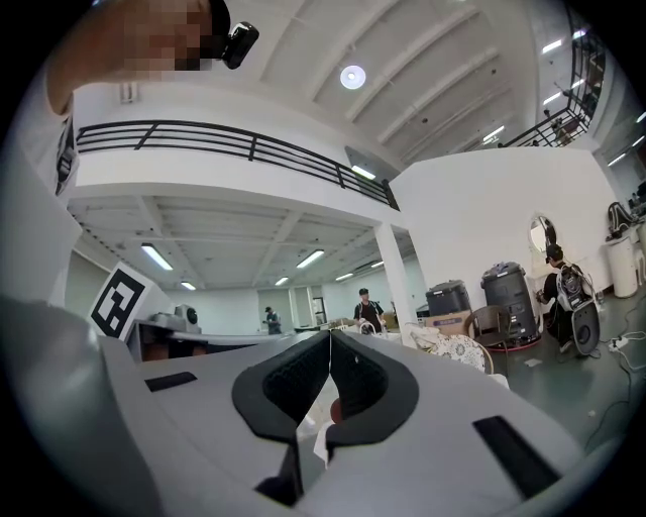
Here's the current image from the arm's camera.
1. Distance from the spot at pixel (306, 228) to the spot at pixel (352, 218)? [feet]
approx. 3.0 ft
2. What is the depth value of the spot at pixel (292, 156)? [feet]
approx. 6.9 ft
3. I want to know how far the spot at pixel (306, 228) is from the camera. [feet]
approx. 8.9 ft
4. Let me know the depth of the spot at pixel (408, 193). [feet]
approx. 9.5 ft
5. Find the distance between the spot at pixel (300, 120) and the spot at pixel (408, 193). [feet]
approx. 9.3 ft
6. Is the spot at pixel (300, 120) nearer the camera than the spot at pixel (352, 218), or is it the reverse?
the spot at pixel (352, 218)
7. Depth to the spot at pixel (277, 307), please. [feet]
approx. 18.8 ft
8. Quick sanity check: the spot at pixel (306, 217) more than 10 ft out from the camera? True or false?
false
